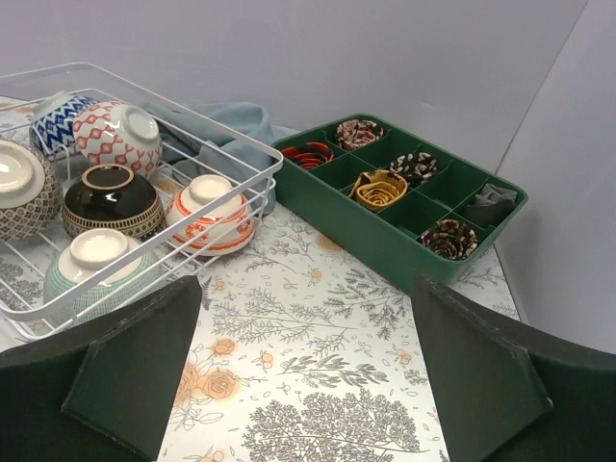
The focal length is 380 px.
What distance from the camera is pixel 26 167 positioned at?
0.382 metres

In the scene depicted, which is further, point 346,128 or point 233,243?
point 346,128

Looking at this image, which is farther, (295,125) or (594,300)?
(295,125)

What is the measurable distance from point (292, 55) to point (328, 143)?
177mm

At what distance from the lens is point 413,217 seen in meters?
0.538

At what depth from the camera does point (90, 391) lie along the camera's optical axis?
76 mm

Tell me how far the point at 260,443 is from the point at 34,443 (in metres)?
0.289

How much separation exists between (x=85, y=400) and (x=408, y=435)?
33.2 cm

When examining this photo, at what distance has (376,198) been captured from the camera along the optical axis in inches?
20.09

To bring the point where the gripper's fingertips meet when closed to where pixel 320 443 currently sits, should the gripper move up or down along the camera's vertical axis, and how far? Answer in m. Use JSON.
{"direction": "down", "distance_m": 0.160}

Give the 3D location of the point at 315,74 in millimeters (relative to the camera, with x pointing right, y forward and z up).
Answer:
(12, 653, 278)

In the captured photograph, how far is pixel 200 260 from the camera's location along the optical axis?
46.1 centimetres

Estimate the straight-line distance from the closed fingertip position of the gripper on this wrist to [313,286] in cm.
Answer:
31.0

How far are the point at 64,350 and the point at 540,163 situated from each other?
0.645 m

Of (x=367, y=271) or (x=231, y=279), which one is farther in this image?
(x=367, y=271)

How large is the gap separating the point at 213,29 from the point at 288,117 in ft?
0.629

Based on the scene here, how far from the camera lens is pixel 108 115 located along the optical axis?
1.519 ft

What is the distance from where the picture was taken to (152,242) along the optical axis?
316 millimetres

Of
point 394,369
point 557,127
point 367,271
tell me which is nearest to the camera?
point 394,369

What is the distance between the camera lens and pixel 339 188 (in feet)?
1.937

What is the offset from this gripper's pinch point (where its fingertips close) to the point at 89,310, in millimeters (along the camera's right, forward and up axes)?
(-175, 154, -42)

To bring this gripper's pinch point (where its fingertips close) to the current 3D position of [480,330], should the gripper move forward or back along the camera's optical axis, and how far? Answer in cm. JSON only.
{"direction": "back", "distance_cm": 6.0}

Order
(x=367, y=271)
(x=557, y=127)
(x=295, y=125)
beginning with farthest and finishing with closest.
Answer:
(x=295, y=125) → (x=557, y=127) → (x=367, y=271)

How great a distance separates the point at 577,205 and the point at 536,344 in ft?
1.577

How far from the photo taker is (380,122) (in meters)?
0.643

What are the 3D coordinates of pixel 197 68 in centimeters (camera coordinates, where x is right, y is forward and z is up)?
(-19.7, 66.9, 29.6)

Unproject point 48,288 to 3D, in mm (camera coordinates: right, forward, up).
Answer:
(-234, 337, -48)
